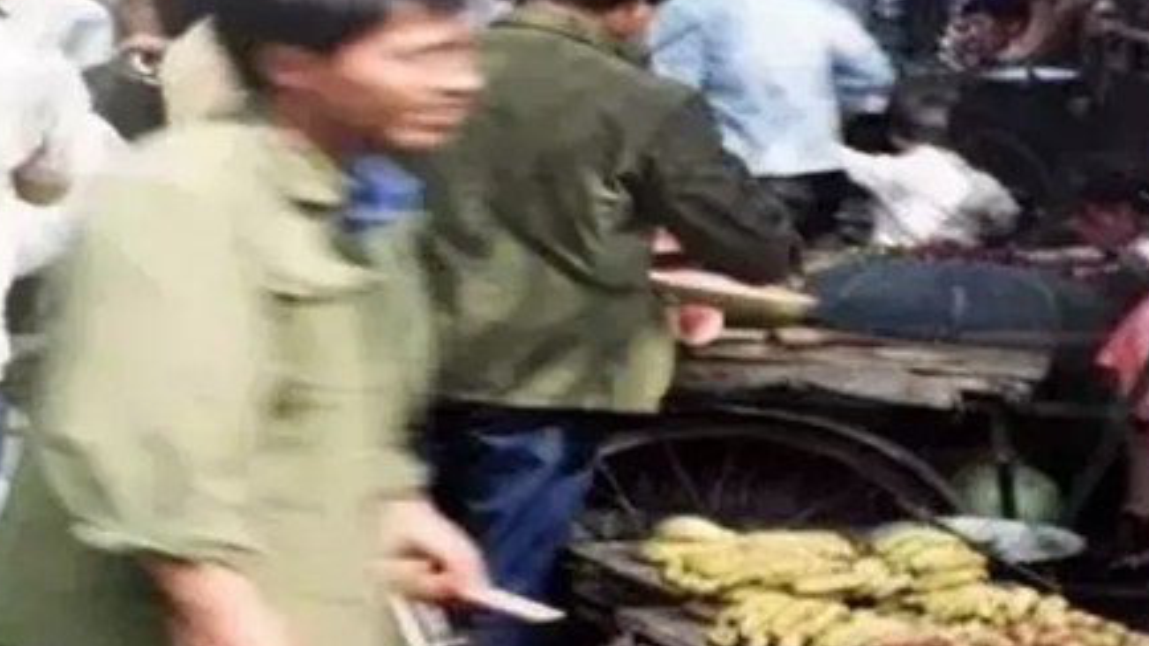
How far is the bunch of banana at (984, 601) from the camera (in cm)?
558.6
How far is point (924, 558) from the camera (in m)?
5.834
